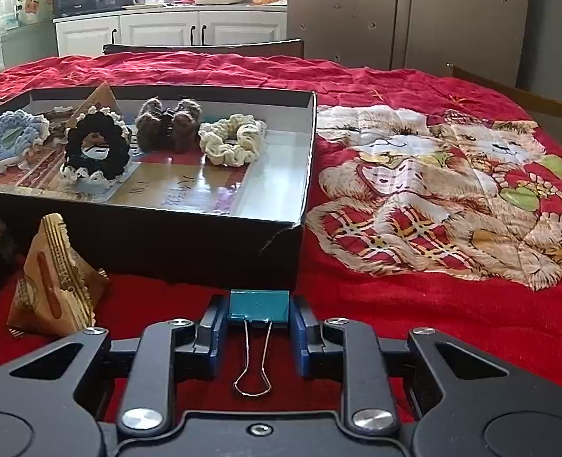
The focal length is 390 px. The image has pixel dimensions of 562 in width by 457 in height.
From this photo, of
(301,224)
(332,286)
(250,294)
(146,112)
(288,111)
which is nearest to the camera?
(250,294)

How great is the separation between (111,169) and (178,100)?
131 millimetres

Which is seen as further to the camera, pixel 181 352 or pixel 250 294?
pixel 250 294

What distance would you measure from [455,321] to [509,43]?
1.475m

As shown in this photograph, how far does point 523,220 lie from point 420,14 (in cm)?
125.6

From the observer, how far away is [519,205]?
0.890 feet

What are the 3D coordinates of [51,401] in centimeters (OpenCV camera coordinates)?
(-3.8, 3.0, 5.4)

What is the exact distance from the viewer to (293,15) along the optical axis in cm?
129.0

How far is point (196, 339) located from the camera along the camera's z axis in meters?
0.097

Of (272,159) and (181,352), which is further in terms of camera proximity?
(272,159)

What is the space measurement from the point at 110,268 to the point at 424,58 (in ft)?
4.644

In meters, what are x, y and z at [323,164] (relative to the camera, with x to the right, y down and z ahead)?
(0.033, -0.050, 0.304)

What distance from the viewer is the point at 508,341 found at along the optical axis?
0.165 m

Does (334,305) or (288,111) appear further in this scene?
(288,111)

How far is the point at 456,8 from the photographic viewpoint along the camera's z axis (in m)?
1.161

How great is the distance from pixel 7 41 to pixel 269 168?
7.046 ft

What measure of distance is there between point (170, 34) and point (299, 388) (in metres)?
1.962

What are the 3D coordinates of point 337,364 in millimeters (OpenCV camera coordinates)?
(15, 35, 97)

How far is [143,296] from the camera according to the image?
18.2 cm

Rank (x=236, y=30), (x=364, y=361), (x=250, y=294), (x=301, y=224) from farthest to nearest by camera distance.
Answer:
1. (x=236, y=30)
2. (x=301, y=224)
3. (x=250, y=294)
4. (x=364, y=361)

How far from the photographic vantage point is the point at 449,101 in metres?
0.481

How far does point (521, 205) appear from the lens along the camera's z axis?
27.1cm

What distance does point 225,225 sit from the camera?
6.62 inches
